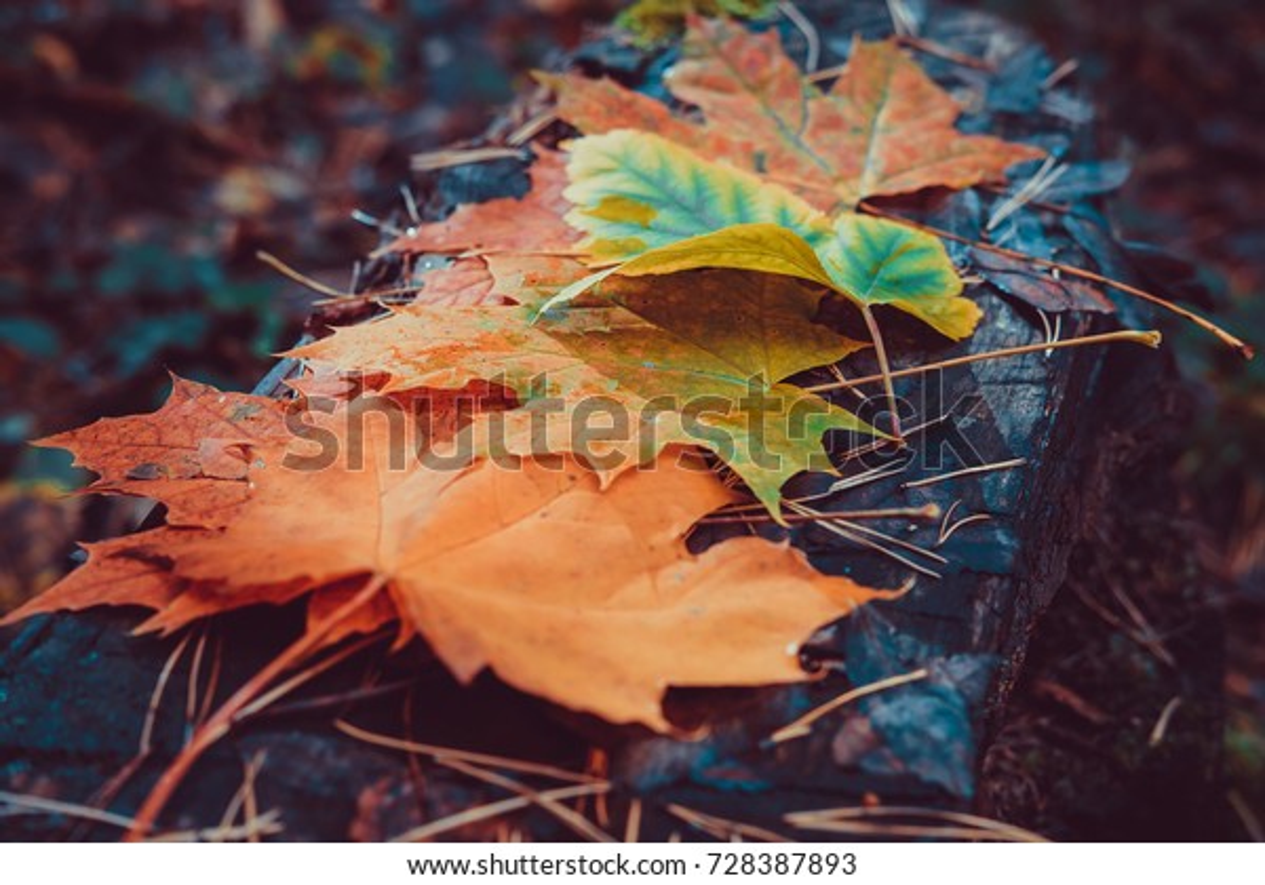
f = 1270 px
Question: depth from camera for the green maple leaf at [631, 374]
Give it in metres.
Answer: 0.258 m.

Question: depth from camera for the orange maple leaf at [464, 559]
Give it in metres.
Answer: 0.221 m.

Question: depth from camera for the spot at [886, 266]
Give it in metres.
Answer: 0.283 m.

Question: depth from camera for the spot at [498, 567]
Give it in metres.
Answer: 0.221 m.

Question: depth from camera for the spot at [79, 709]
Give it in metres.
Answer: 0.223 m.

